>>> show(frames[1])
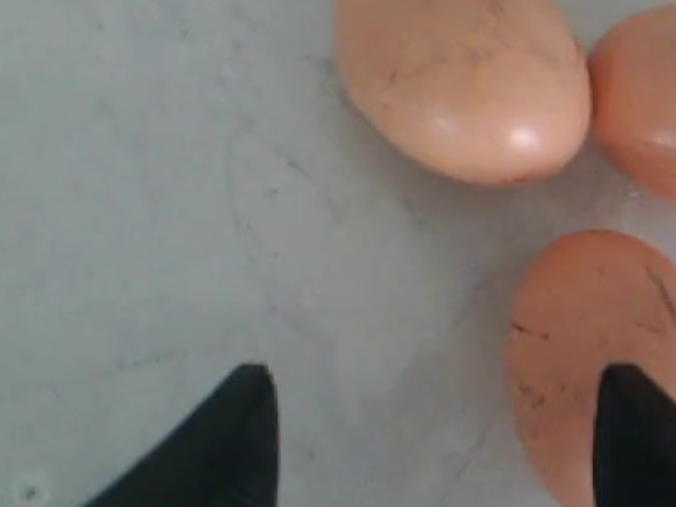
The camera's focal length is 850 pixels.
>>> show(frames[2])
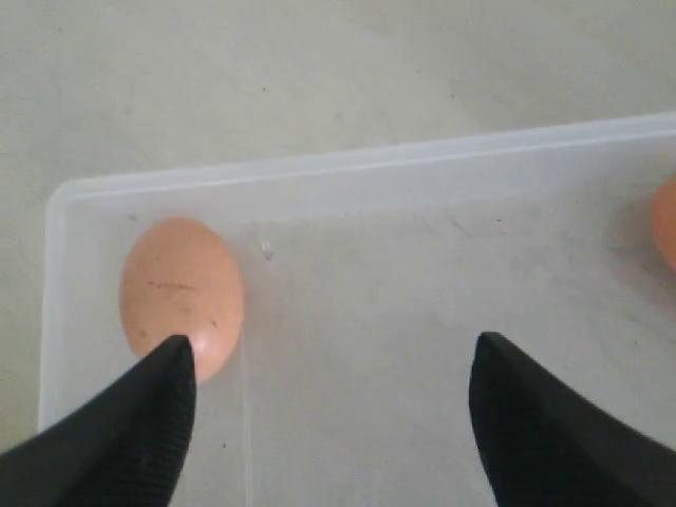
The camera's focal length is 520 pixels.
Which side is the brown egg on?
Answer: Left.
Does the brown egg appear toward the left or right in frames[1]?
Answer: Right.
